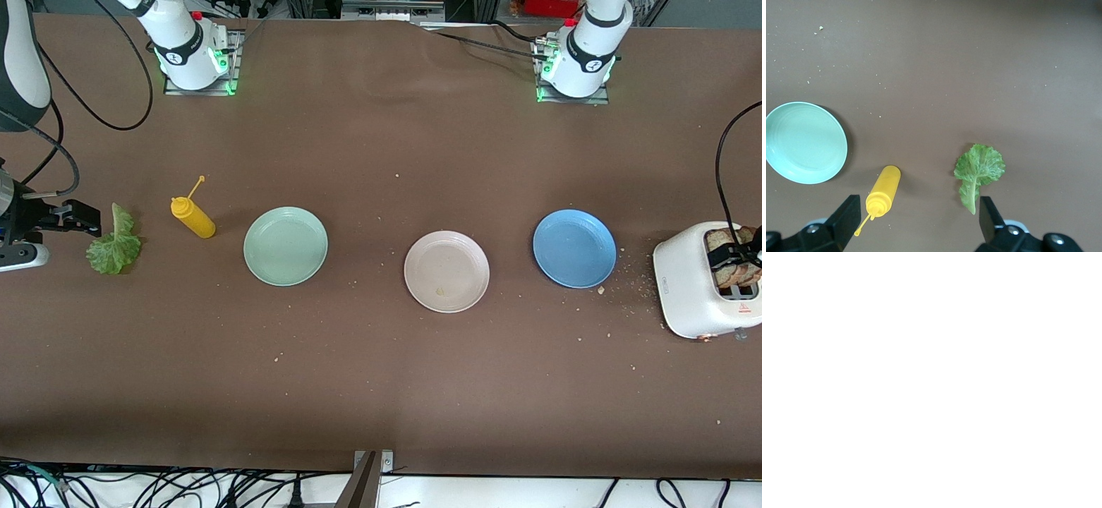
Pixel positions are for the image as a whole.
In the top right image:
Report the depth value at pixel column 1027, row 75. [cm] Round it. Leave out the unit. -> 47
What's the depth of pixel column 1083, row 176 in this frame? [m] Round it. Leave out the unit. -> 0.52
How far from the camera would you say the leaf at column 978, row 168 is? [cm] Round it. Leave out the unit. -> 49
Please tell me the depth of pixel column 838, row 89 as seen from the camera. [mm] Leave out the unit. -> 466
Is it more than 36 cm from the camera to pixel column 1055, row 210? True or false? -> True
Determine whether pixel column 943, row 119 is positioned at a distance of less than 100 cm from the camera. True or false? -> True
